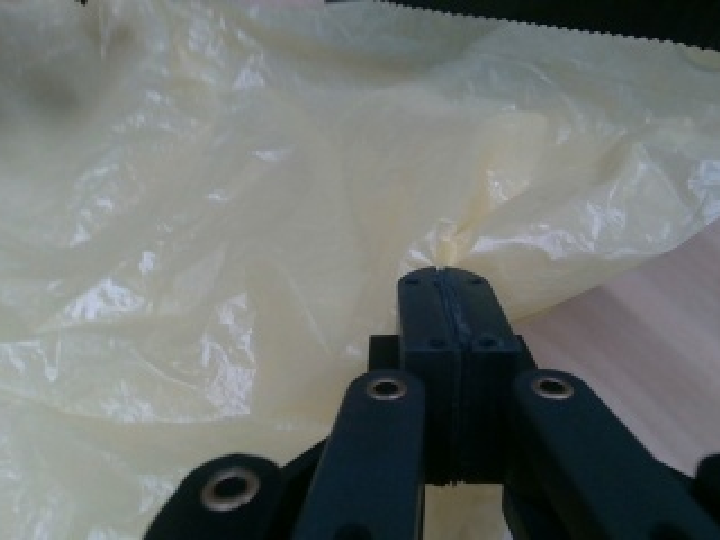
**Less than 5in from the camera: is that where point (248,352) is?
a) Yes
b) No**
b

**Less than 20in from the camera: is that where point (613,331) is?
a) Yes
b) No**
a

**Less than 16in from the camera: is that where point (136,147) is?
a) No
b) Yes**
b

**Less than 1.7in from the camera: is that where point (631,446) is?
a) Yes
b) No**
b

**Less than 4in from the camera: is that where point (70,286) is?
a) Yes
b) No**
b

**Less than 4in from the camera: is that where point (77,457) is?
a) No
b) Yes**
a

